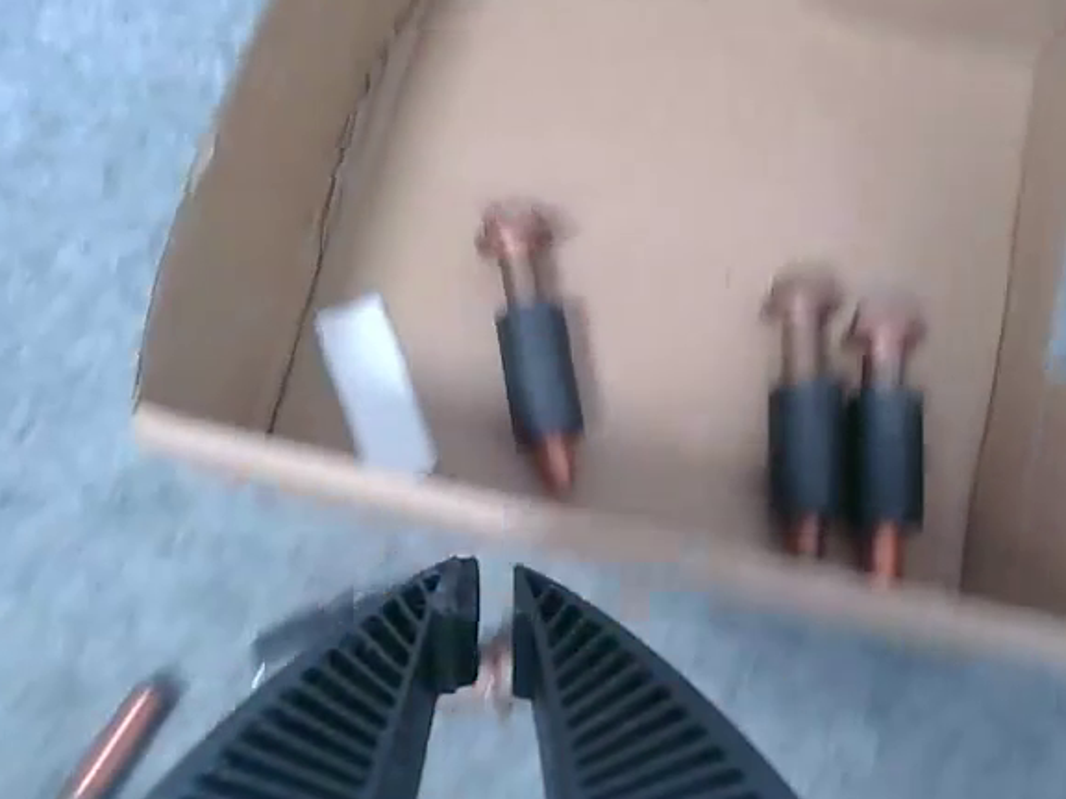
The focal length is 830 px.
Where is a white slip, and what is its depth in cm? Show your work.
Pixel: (374, 383)
Opposite edges: (341, 405), (410, 380)
Apparent span = sqrt((410 - 341)^2 + (405 - 380)^2) = 73 px
Real span ≈ 1.9 cm
Distance from the camera = focal length * real span / apparent span = 830 * 1.9 / 73 = 21.6 cm
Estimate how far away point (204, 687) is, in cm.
20.8
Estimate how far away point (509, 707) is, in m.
0.21
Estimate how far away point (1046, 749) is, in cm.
20.5
